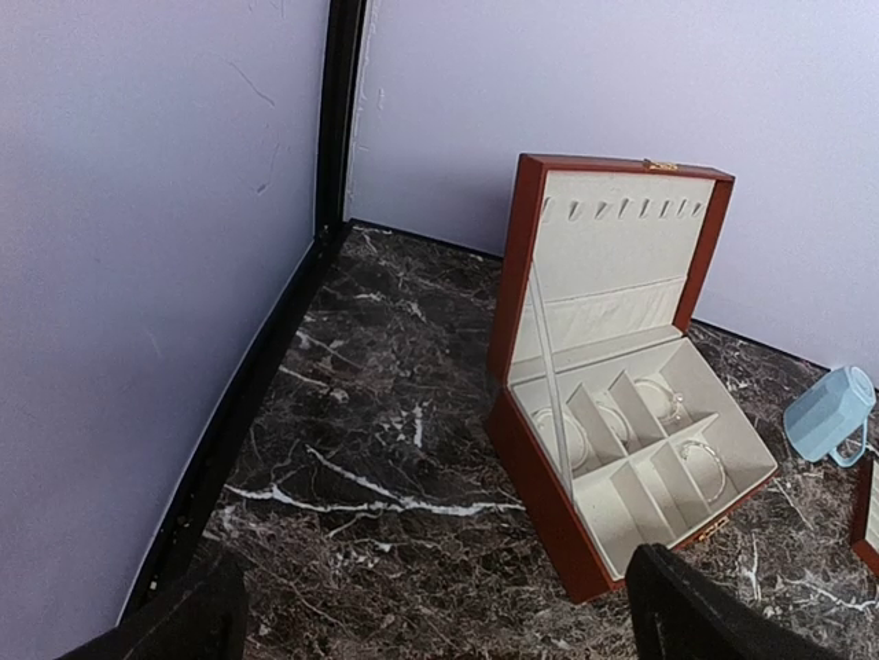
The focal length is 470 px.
Is the jewelry at <694, 446> positioned less than 10 inches from the arm's fingertips? Answer: Nope
How far does the TCP still need to travel forward to reach the level of the box at <621, 395> (inches)? Digits only. Answer: 12.0
Is the box at <621, 395> sitting left or right of the fingertips? Answer: right
